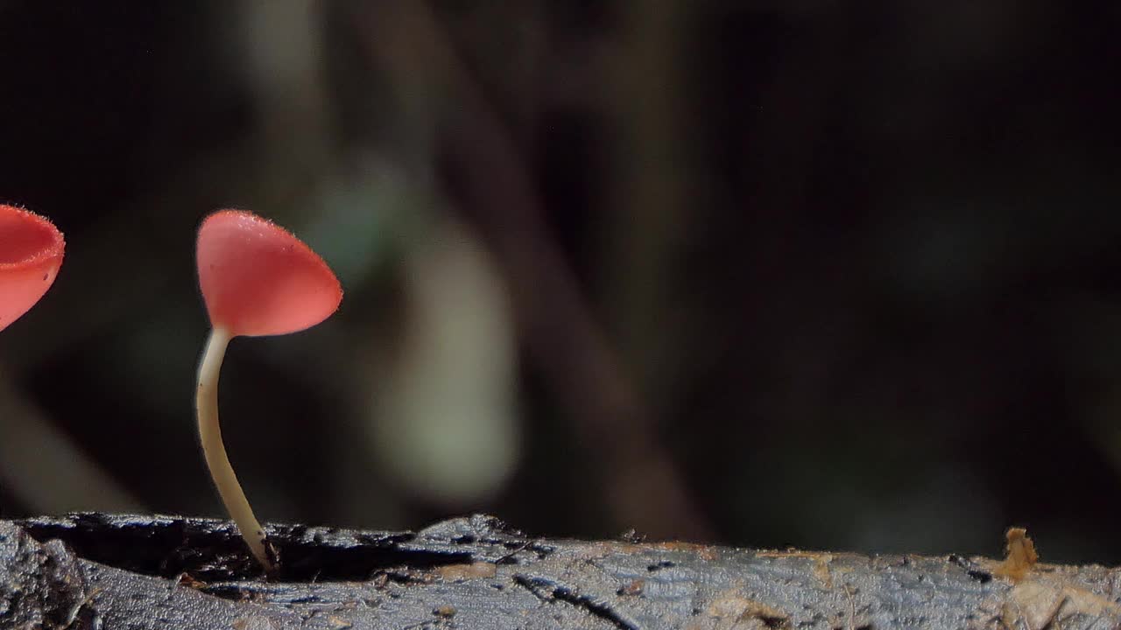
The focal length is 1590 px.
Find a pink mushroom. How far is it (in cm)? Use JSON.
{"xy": [252, 307], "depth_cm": 15.7}
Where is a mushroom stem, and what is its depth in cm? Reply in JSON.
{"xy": [217, 447], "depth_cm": 15.9}
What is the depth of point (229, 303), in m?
0.156
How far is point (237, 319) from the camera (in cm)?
15.8
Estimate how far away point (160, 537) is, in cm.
16.8
